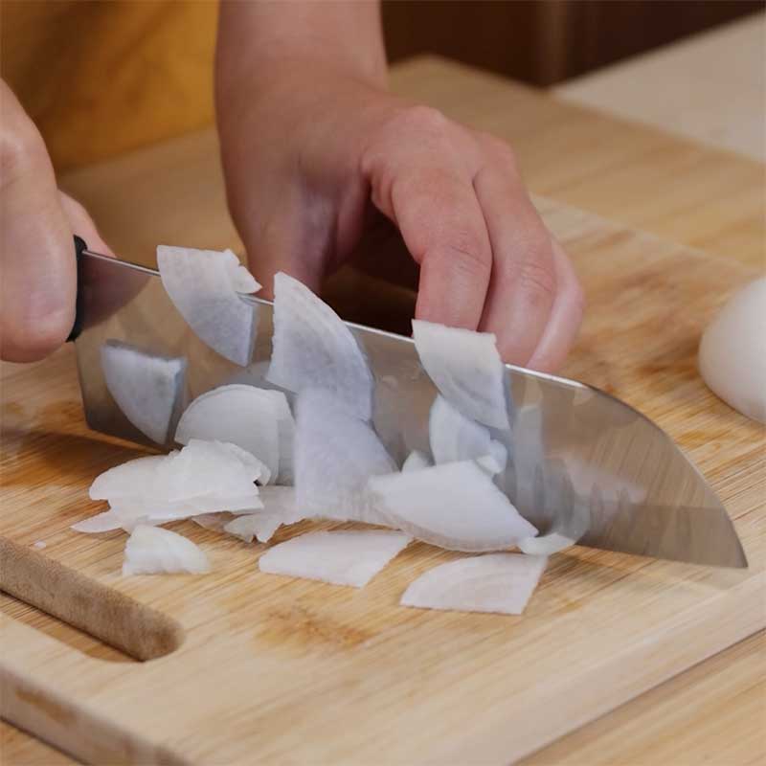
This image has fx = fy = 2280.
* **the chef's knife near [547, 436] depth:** 597 mm.
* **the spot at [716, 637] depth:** 580 mm.
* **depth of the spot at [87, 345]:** 666 mm.
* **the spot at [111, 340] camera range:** 662 mm.
